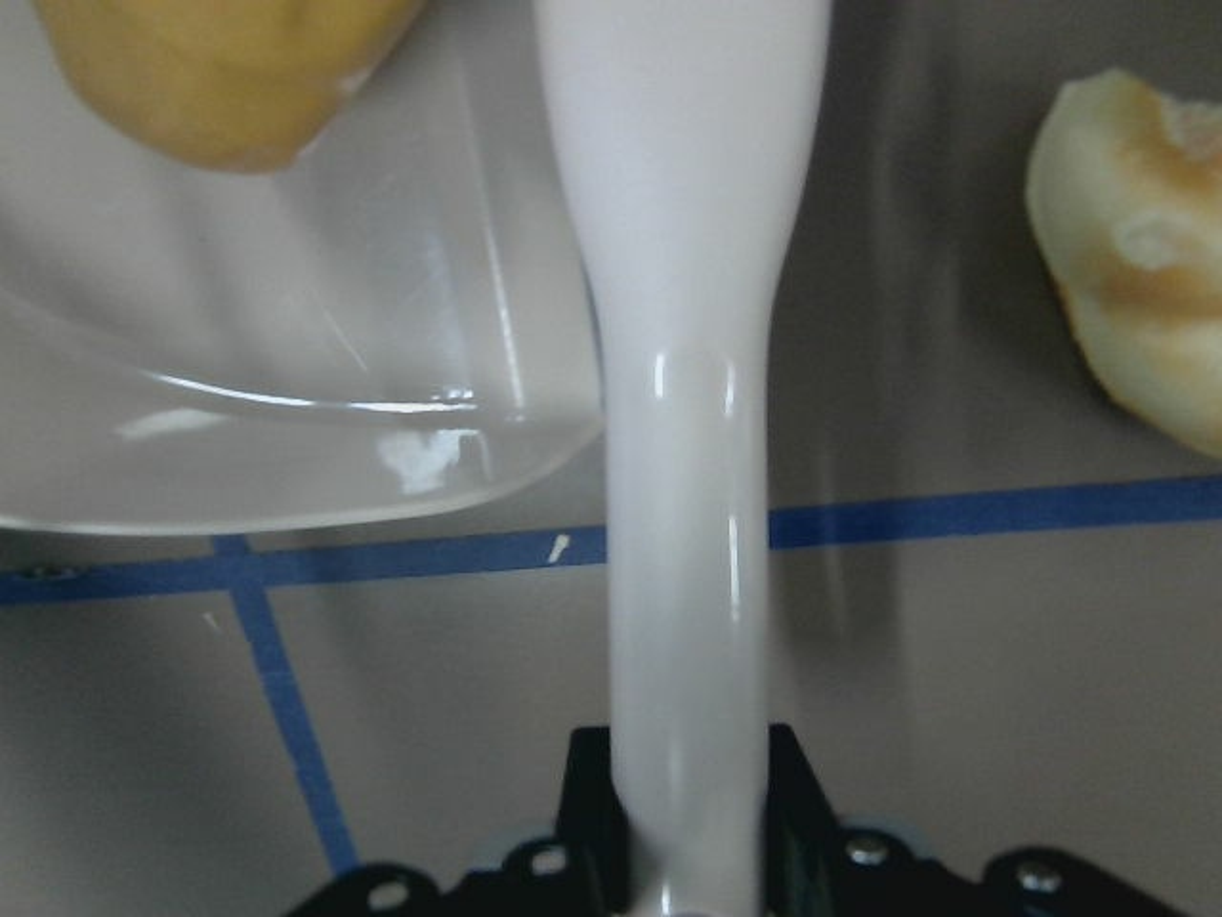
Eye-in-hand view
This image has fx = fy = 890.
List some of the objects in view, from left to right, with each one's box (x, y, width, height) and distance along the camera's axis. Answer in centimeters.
1. clear plastic bowl: [0, 0, 601, 533], 18.4 cm
2. yellow food item: [34, 0, 390, 172], 14.8 cm
3. bread roll: [1025, 69, 197, 388], 13.5 cm

